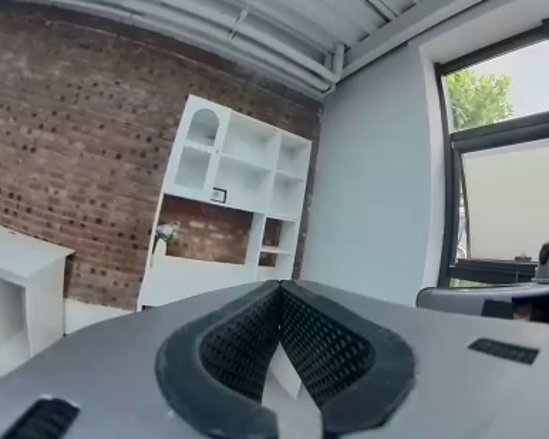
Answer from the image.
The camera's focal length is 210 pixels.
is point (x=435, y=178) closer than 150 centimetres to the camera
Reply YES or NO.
YES

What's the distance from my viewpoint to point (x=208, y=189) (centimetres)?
Roughly 125.7 centimetres.

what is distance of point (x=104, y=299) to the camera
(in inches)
Roughly 49.9 inches.

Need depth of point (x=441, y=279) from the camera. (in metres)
Estimated at 1.120 metres.

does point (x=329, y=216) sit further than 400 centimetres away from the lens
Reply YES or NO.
NO

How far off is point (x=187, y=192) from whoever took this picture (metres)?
I'd say 1.197 metres.

